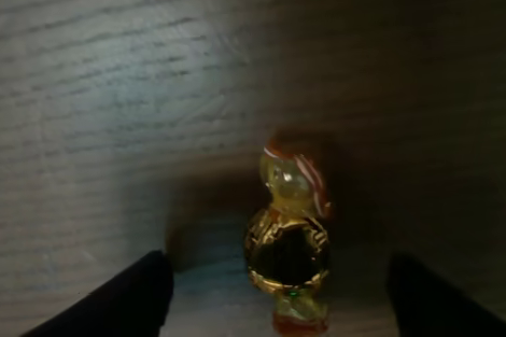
whats the distance gripper tips -> the gold candy near [286, 232]
(in cm)
2.2 cm
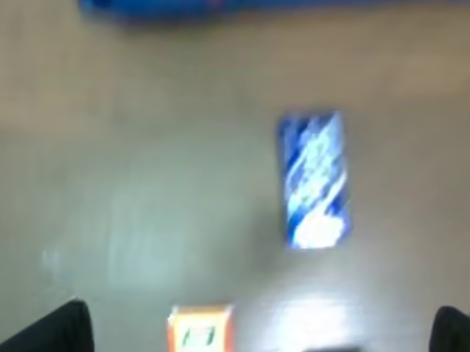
whats the distance gripper tips -> the blue candy
(in cm)
18.3 cm
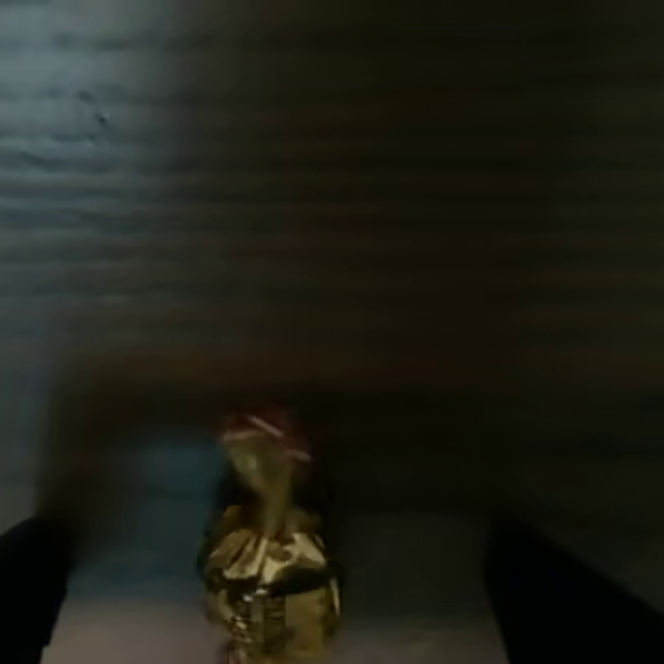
whats the distance gripper tips -> the gold foil candy near [272, 554]
(in cm)
1.8 cm
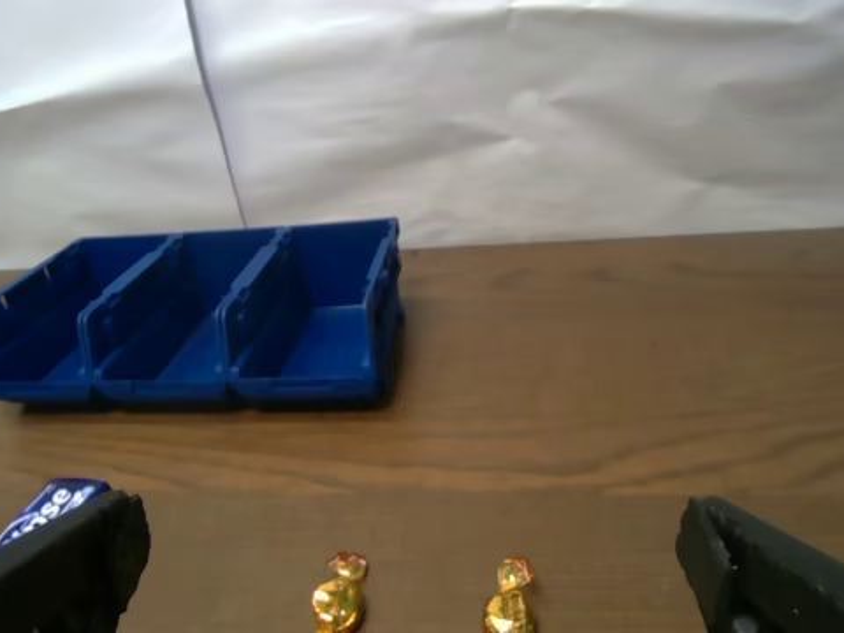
whats the distance gripper tips -> the gold candies near [338, 591]
(in cm)
19.3 cm
